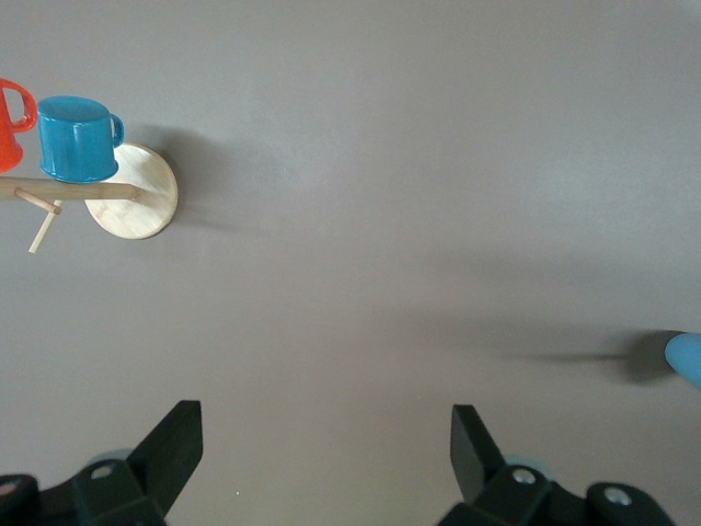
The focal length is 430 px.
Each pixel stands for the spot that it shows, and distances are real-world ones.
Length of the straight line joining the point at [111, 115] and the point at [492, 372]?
0.588 m
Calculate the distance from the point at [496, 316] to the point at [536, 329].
0.060 m
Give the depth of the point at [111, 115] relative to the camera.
0.470 m
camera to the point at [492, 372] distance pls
0.613 m
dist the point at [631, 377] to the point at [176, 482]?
0.663 m
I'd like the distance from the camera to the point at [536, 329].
0.600 m
